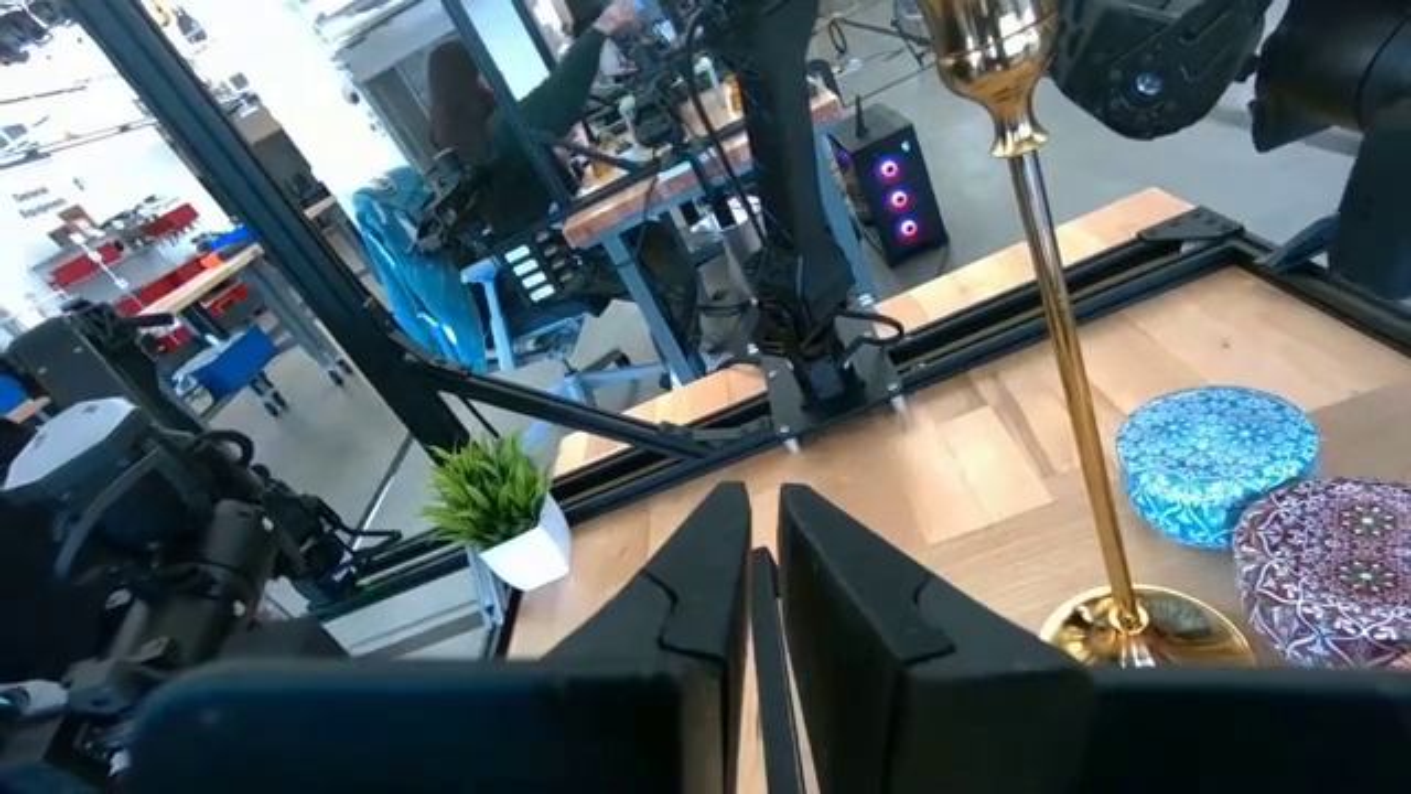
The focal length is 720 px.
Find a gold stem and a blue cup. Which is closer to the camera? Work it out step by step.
Gold stem: at (1059, 329), depth ≈ 17.9 cm
Blue cup: at (1202, 464), depth ≈ 25.7 cm
Depths: 17.9 < 25.7
Closer to the camera: gold stem
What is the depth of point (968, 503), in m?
0.539
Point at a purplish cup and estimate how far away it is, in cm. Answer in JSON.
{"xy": [1321, 561], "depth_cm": 21.3}
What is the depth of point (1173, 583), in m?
0.267
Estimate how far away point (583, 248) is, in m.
1.973
